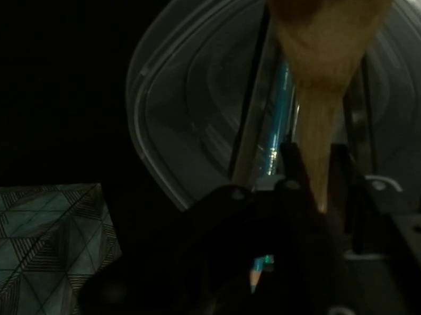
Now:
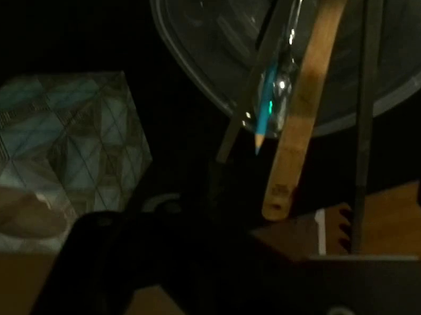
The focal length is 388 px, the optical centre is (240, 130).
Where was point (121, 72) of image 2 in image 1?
[97, 184]
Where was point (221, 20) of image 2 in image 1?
[209, 129]
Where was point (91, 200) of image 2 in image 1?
out of view
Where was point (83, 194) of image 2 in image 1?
out of view
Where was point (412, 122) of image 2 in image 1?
out of view
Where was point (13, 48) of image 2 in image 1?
out of view
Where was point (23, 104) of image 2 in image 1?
out of view
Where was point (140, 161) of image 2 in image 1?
hidden
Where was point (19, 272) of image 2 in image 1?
out of view
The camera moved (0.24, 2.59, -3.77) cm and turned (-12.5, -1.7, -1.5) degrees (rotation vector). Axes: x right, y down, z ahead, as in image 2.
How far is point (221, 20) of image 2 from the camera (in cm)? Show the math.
Same point in image 1: (209, 129)
Lens distortion: small
Without the rotation = (209, 129) rotated by (12.5, 1.7, 1.5) degrees = (221, 42)
Disparity in y = 42 - 20 = 22 px
Pixels from centre = 42 - 130 = -88 px
Depth = (focal length * move down - pixels from centre * move ahead) / disparity = (388 * 2.59 - (-88) * (-3.77)) / 22 = (1004.92 - 331.76) / 22 = 673.16 / 22 = 30.6 cm
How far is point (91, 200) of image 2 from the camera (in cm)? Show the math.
Same point in image 1: out of view, so can't triangulate
Depth by eye ≈ 31.1 cm
